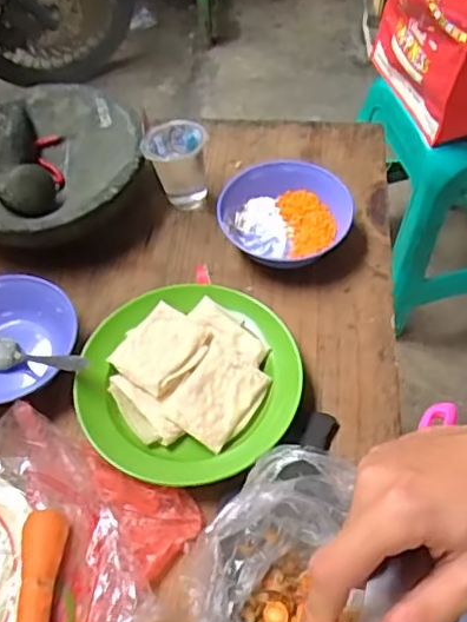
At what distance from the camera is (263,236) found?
0.812 metres

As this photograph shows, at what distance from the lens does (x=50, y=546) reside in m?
0.558

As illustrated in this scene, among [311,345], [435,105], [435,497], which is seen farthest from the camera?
[435,105]

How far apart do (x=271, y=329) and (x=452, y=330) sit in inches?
52.00

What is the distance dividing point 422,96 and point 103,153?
31.89 inches

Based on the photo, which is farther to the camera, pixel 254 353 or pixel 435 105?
pixel 435 105

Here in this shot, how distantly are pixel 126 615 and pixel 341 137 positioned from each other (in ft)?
2.245

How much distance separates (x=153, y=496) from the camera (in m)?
0.599

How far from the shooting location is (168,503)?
596 millimetres

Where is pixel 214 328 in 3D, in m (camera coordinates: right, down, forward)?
(-0.020, 0.018, 0.687)

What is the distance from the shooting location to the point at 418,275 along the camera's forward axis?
1.605 metres

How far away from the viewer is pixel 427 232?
1.483 meters

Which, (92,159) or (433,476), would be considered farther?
(92,159)

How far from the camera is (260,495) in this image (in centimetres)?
49.9

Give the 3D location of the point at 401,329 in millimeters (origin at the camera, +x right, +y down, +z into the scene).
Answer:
(476, 52, 1854)

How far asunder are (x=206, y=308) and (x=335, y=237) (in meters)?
0.178

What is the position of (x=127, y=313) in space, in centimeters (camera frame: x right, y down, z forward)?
(-11.4, 0.3, 70.8)

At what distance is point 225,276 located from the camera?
30.68 inches

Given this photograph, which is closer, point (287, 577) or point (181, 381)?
point (287, 577)

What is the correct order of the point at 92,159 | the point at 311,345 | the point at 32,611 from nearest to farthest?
the point at 32,611, the point at 311,345, the point at 92,159

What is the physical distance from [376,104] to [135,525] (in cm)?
135.7

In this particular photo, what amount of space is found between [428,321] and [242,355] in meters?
1.298

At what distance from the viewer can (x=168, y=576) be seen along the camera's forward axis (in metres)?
0.564
